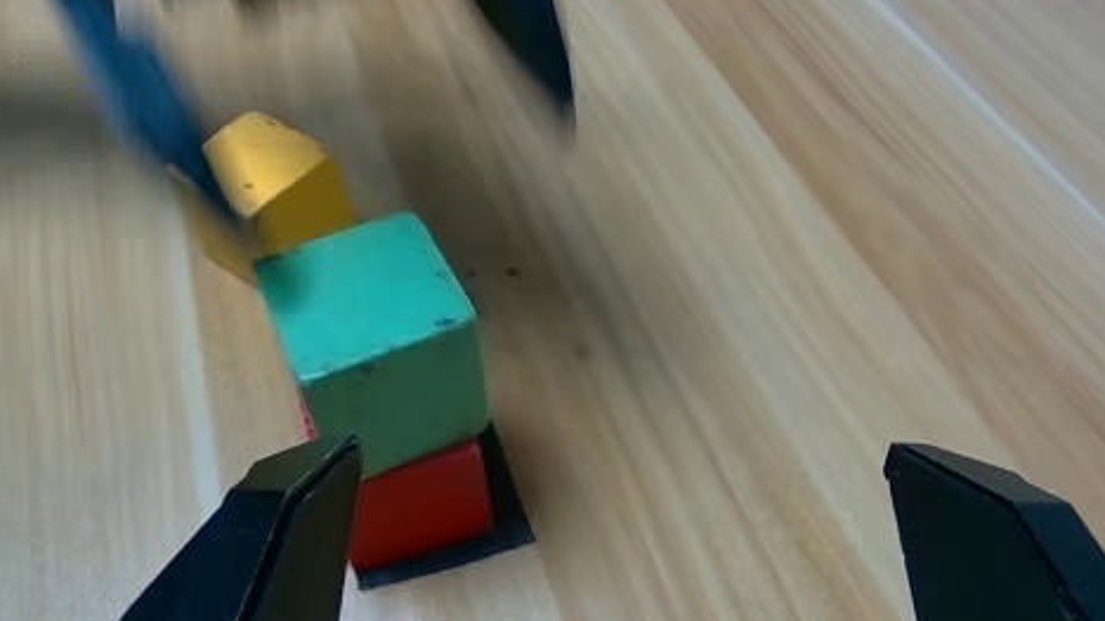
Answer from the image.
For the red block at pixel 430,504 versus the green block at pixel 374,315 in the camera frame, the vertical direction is down.
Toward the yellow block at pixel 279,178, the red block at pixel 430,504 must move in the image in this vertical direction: up.
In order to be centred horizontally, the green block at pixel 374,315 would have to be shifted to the right.
